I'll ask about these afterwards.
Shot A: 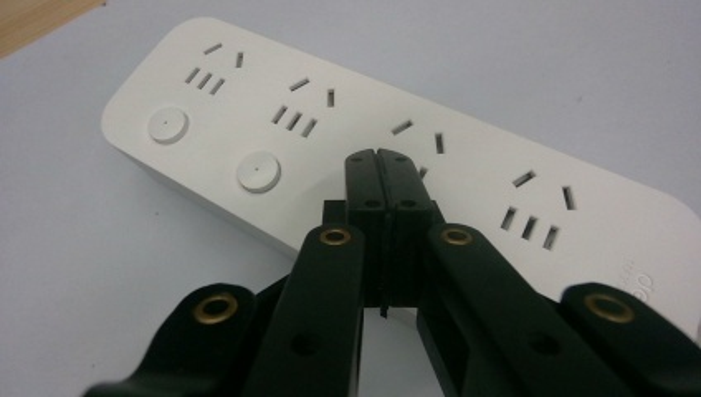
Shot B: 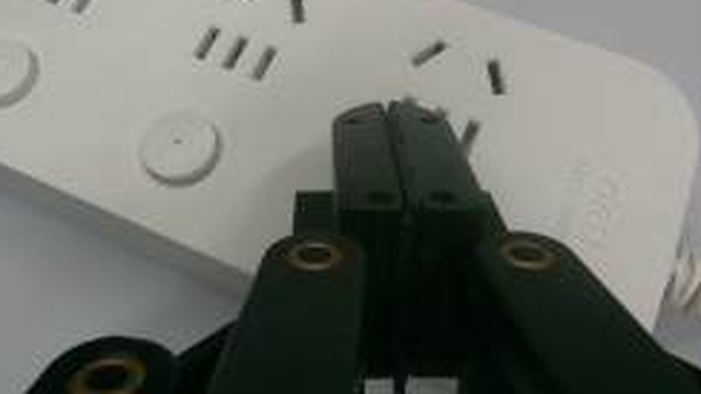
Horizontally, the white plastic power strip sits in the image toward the left.
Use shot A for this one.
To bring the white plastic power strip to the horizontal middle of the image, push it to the right.
